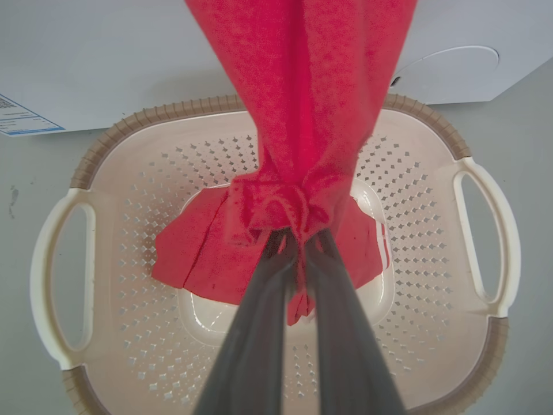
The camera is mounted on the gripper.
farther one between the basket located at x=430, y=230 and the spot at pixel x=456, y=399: the basket located at x=430, y=230
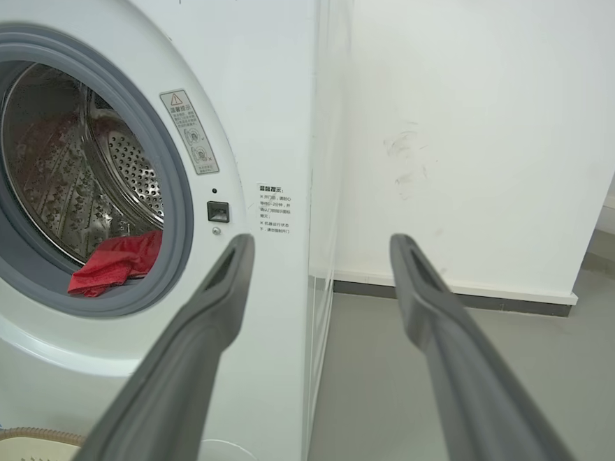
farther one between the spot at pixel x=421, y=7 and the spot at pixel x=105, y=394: the spot at pixel x=421, y=7
